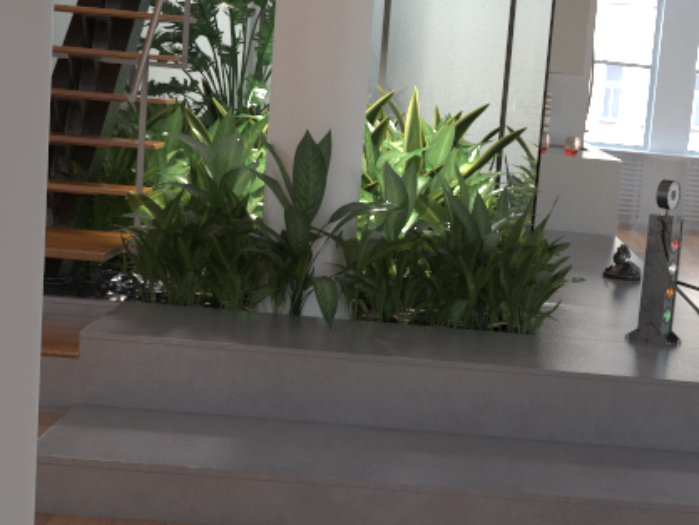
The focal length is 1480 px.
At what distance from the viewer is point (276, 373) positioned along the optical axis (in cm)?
447

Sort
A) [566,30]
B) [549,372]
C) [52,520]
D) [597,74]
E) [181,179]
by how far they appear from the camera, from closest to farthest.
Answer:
[52,520]
[549,372]
[181,179]
[566,30]
[597,74]

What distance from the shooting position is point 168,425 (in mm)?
4331

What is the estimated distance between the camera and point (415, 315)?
5.08 meters

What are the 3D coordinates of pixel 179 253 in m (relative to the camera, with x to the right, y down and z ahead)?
(-0.56, -0.03, 5.07)

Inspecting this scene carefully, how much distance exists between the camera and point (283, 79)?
5037 mm

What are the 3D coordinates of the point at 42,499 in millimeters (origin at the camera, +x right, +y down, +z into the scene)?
(-792, 617, 3944)

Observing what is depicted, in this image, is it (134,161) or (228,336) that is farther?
(134,161)

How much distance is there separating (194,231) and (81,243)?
0.44 metres

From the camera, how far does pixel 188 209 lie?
16.9 ft

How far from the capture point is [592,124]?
13732 mm

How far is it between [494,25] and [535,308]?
4.49m

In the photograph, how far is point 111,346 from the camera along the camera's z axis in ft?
14.7

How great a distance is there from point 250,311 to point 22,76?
13.1 feet

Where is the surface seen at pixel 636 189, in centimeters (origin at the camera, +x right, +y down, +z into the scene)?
(267, -68, 1368)

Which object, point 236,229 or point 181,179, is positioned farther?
point 181,179

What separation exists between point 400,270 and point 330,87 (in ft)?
2.12

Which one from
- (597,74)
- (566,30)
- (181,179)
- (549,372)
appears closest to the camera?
(549,372)

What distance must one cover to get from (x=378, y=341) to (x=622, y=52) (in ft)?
31.4

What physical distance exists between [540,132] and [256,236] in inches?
52.4

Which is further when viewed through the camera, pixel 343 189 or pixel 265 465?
pixel 343 189

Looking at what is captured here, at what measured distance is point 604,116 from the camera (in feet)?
45.0

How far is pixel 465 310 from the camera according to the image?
4.92 meters
